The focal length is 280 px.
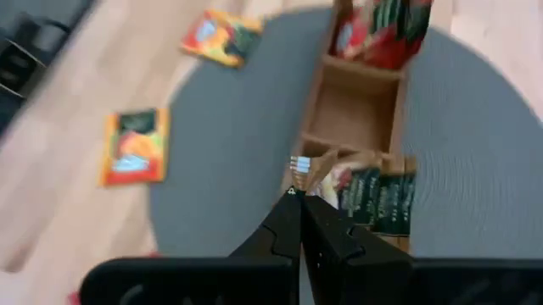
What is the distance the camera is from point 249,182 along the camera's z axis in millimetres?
248

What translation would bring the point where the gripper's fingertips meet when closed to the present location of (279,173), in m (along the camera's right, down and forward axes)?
(-0.004, -0.001, 0.141)

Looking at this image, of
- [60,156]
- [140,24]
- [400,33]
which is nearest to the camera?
[400,33]

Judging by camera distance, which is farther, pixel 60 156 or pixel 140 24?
pixel 140 24

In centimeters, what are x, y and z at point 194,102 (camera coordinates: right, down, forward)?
(-8.0, -5.3, 28.0)

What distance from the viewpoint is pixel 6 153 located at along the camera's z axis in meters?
0.27

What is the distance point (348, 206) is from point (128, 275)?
156 millimetres

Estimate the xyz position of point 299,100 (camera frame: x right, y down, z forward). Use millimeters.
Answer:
(26, -54, 276)

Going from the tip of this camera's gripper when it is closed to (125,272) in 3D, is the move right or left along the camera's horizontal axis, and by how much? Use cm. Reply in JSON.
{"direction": "left", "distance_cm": 2.9}

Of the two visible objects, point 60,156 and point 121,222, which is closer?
point 121,222

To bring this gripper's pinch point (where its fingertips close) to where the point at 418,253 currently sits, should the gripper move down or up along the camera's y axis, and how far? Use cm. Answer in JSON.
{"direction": "down", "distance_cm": 6.3}

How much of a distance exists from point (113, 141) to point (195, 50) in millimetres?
129

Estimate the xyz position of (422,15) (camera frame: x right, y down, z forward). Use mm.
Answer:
(112, -104, 203)

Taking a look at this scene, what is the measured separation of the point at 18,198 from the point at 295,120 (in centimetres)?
27.0

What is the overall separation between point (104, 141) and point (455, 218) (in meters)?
0.33

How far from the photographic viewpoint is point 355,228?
7.3cm

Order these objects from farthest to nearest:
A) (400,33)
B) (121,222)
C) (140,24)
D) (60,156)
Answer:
(140,24) > (60,156) > (121,222) > (400,33)

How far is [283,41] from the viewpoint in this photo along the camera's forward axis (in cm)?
30.3

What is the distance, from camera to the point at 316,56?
294 millimetres

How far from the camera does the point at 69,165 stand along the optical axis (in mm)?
262

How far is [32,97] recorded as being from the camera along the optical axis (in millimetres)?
291

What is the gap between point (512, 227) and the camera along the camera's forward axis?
226mm

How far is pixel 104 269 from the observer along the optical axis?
35mm

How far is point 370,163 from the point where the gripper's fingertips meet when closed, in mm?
92

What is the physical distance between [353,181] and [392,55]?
11.6 centimetres

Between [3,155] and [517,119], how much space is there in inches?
19.79
